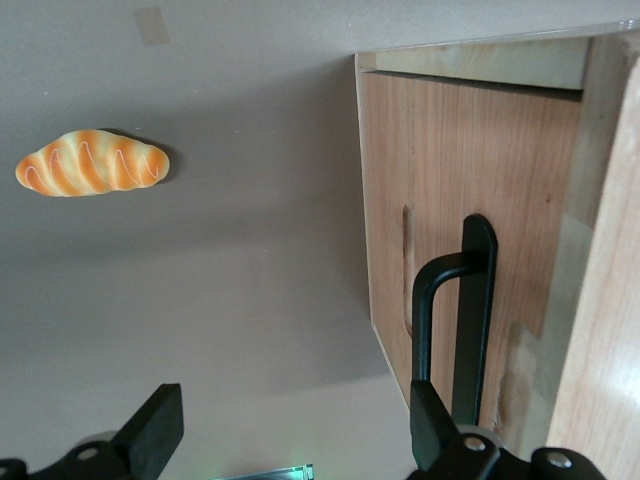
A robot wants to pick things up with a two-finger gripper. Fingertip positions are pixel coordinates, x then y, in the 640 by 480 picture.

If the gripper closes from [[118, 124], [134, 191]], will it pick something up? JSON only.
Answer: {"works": true}

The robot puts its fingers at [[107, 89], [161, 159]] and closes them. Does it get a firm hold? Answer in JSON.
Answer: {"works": false, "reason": "finger_hits_object"}

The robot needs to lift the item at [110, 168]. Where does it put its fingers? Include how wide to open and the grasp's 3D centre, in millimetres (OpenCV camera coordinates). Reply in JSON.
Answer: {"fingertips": [[83, 116], [110, 198]], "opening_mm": 82, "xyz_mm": [-225, -86, 385]}

